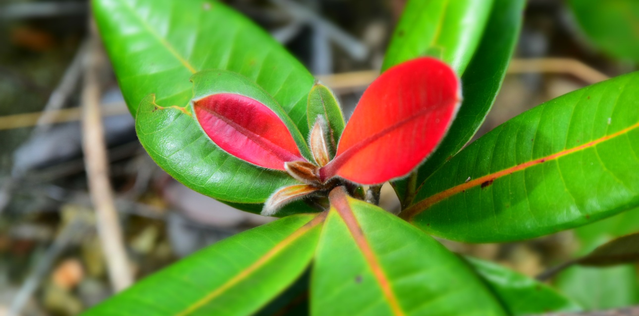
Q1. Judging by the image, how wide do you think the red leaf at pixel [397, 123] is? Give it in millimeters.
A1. 25 mm.

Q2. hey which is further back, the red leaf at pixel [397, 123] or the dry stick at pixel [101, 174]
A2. The dry stick.

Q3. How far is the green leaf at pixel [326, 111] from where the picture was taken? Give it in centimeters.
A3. 19.3 cm.

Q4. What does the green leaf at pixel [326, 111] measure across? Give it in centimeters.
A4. 1.2 cm.

